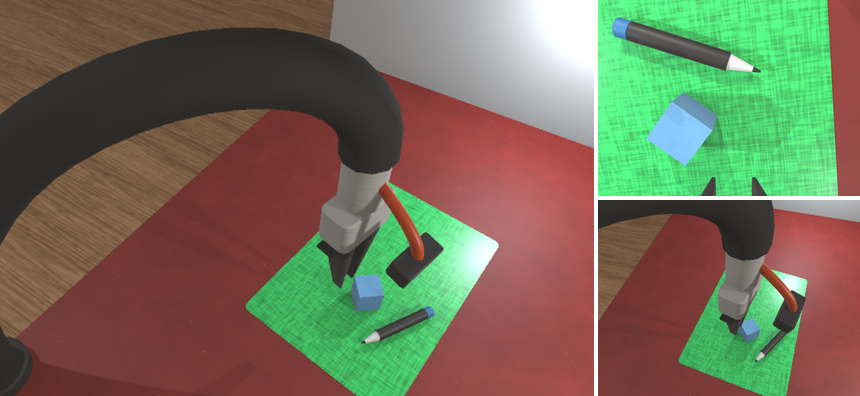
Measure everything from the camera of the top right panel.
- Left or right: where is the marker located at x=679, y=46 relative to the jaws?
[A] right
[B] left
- B
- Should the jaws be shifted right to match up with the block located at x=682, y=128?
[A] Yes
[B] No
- B
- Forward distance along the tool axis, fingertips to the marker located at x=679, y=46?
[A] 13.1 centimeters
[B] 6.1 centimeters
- B
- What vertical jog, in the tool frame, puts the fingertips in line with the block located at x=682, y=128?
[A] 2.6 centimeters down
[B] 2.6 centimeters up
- B
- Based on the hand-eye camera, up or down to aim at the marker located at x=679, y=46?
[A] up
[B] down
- A
